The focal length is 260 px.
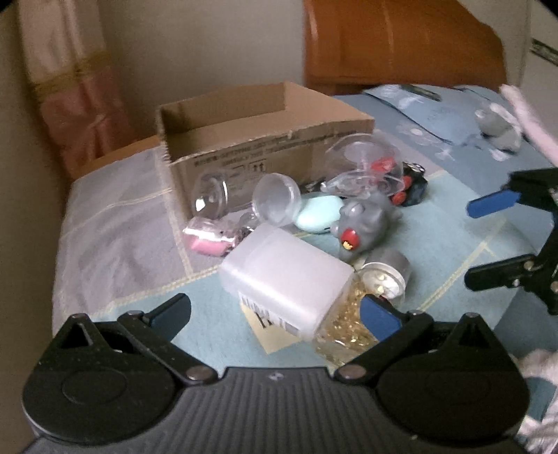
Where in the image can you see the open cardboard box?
[244,139]

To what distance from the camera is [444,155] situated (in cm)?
59.7

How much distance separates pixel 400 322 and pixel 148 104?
103.5 centimetres

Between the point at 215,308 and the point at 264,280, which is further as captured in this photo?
the point at 215,308

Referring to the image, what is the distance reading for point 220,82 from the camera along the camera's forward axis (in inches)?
34.45

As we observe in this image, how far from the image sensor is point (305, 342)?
0.183 meters

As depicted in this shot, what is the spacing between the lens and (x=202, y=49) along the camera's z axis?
0.754m

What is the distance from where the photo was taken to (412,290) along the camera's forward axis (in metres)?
0.209

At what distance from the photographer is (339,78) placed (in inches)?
32.53

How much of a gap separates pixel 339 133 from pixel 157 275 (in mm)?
247

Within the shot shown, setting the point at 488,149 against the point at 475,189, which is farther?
the point at 488,149

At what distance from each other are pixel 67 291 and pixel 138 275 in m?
0.092

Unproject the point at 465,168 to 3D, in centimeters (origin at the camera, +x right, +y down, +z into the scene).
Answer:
(51.3, -18.0, 55.5)

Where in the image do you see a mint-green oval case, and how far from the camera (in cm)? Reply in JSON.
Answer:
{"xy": [317, 212], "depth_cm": 25.2}

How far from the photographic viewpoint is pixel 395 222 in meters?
0.269

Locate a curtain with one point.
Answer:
[69, 87]

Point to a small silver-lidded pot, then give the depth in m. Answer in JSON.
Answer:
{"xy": [385, 276], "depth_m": 0.181}

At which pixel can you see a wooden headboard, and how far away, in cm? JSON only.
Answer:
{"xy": [401, 45], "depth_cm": 80.7}

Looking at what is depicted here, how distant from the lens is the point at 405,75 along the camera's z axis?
901mm

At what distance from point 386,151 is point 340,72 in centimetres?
78.8

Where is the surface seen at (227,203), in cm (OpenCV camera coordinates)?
(-5.2, -3.3, 26.9)

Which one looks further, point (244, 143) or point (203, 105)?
point (203, 105)
